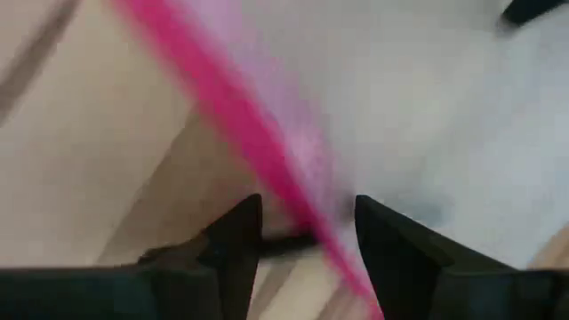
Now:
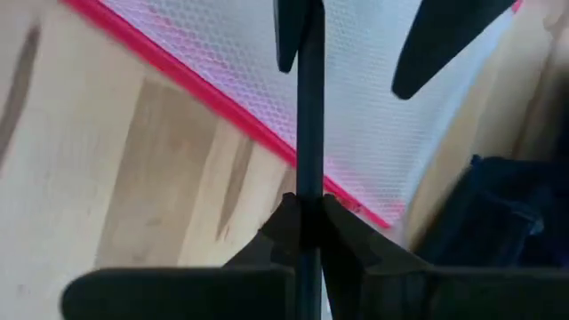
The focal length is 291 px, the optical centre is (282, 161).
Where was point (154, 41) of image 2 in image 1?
[234, 56]
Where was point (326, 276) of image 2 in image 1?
on the gripper
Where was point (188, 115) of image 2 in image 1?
[247, 169]
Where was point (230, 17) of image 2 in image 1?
[347, 51]
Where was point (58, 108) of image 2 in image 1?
[67, 114]
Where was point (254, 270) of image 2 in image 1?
on the gripper
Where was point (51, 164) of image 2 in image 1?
[27, 193]
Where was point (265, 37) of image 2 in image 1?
[382, 91]
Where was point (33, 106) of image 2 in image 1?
[32, 102]
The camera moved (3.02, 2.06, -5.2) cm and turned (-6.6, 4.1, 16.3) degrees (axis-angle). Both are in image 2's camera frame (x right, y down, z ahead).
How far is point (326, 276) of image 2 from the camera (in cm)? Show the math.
In image 1: it moves with the camera, so can't triangulate
Depth by eye ≈ 8.5 cm
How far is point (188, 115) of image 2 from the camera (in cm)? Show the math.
In image 1: (247, 169)
Lens distortion: small
With the camera's turn undone = (247, 169) rotated by (6.6, -4.1, -16.3) degrees = (225, 148)
Shift in x = 225 − 188 = 37 px
Pixels from centre = 225 − 282 = -57 px
Depth = (focal length × move right − pixels from centre × move ahead) / shift = (291 × 3.02 − (-57) × (-5.2)) / 37 = (878.82 − 296.4) / 37 = 582.42 / 37 = 15.7 cm
